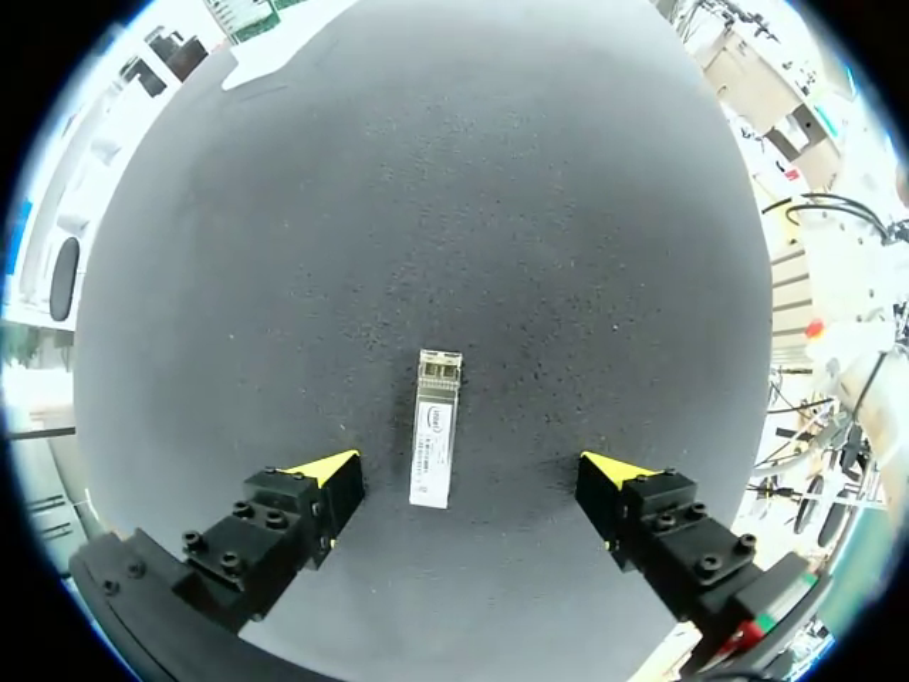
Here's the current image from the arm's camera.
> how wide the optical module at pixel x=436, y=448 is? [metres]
0.014 metres, roughly.
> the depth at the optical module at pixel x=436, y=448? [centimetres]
I'd say 9.5 centimetres.
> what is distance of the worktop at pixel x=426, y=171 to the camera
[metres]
0.109 metres, roughly.
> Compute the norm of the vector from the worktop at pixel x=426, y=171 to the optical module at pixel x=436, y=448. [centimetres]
Estimated: 10.8 centimetres.
